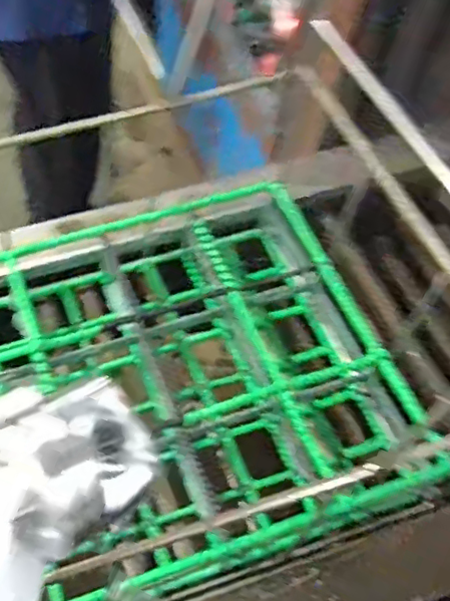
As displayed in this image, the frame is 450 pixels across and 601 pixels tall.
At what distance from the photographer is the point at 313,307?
34.52 inches

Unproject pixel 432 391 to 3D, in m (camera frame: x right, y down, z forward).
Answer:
(0.287, 0.136, 0.856)

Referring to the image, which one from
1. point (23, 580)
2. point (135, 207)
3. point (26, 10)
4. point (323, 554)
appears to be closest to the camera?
point (23, 580)

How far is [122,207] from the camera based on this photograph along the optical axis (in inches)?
37.43

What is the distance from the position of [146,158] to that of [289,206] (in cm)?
101.4

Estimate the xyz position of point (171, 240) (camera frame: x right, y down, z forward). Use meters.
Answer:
(-0.085, -0.083, 0.912)

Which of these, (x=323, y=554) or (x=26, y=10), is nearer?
(x=323, y=554)

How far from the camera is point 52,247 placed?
2.756ft

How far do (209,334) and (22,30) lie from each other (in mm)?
726

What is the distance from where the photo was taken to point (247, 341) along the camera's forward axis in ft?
2.526

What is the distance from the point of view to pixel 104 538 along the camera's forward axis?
0.658m

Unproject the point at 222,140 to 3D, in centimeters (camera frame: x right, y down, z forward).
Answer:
(-1.4, -32.2, 133.9)

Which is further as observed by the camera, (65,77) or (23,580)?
(65,77)

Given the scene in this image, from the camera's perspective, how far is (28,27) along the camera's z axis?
1.173 metres

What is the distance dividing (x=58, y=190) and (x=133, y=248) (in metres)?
0.733

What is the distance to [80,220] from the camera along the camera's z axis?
0.933 metres

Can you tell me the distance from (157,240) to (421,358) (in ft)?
1.368

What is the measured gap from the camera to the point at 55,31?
1196 mm

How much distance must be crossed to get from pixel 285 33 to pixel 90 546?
2.711 ft

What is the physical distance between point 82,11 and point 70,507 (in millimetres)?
1148

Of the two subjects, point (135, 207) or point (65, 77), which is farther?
point (65, 77)

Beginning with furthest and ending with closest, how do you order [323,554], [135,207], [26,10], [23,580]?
1. [26,10]
2. [135,207]
3. [323,554]
4. [23,580]

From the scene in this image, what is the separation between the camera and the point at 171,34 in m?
1.542
